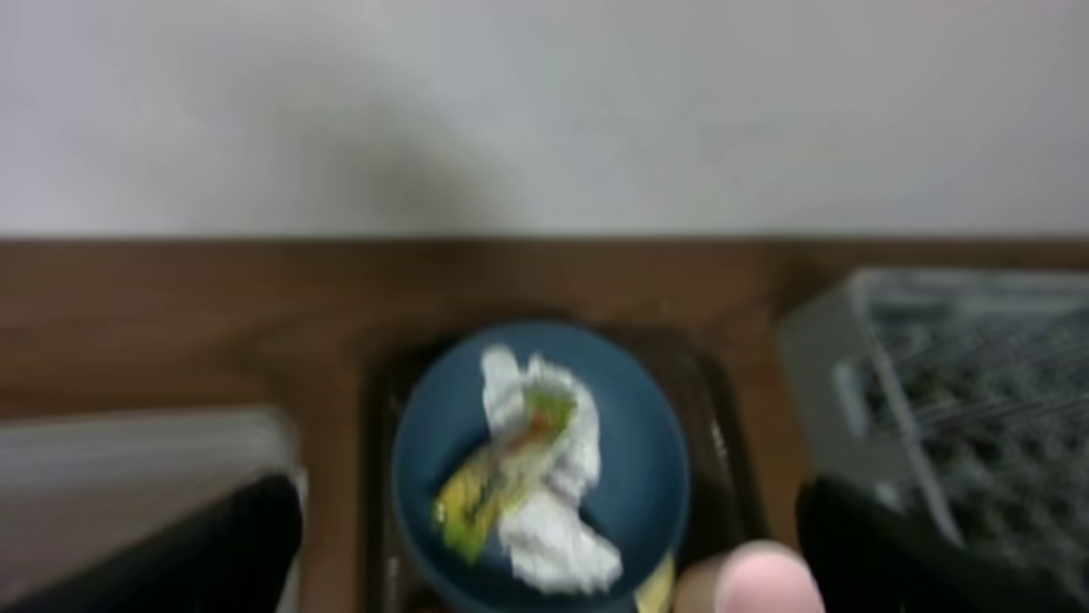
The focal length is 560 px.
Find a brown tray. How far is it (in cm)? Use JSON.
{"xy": [727, 516], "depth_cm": 43.6}
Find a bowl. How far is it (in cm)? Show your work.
Pixel: (633, 508)
Edge pixels: (392, 466), (688, 466)
Span in pixels = 688 - 392 = 296 px
Actual span: about 20.4 cm
Distance from the camera = focal length * actual span / span in pixels = 560 * 20.4 / 296 = 38.6 cm
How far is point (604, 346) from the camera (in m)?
0.423
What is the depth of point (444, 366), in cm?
39.0
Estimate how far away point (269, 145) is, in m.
0.361
